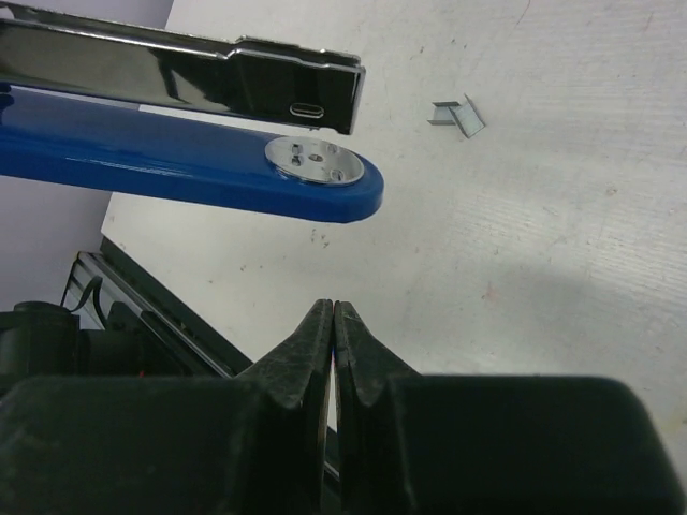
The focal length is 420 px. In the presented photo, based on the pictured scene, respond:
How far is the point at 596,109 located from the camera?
0.213m

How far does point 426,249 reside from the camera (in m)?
0.263

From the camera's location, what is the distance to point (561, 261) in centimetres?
21.1

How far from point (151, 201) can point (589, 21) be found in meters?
0.486

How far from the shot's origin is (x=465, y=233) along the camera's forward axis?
248 mm

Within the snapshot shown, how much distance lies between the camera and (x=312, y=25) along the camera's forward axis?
0.379 m

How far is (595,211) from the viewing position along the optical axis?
0.205m

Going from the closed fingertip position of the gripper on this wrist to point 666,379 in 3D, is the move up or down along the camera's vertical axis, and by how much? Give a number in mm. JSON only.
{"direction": "down", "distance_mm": 33}

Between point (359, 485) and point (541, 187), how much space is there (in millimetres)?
209

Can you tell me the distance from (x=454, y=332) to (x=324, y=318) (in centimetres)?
14.1

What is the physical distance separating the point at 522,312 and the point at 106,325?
509mm

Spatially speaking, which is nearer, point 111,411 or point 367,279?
point 111,411

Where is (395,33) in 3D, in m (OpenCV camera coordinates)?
(0.040, -0.166, 0.313)

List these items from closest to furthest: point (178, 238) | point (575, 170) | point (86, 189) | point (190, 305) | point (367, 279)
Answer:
point (575, 170) < point (367, 279) < point (190, 305) < point (178, 238) < point (86, 189)

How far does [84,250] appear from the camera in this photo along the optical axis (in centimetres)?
66.4

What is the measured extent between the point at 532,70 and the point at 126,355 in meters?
0.440

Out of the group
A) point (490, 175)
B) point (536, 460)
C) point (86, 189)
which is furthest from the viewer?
point (86, 189)

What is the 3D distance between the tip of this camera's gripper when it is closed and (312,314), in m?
0.025

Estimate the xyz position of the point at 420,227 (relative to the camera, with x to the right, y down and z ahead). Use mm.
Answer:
(50, -18, 269)

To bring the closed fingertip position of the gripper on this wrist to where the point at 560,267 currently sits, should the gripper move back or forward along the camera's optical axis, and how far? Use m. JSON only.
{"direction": "forward", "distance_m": 0.062}

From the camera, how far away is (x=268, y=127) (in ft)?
1.301

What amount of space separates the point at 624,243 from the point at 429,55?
176mm

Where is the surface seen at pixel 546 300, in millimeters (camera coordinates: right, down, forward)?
(104, 23, 213)

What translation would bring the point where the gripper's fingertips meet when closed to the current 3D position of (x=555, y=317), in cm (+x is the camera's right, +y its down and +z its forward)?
(10.9, 1.2, 5.9)

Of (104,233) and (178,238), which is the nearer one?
(178,238)

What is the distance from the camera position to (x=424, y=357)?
25.1cm

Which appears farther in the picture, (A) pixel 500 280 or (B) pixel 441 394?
(A) pixel 500 280
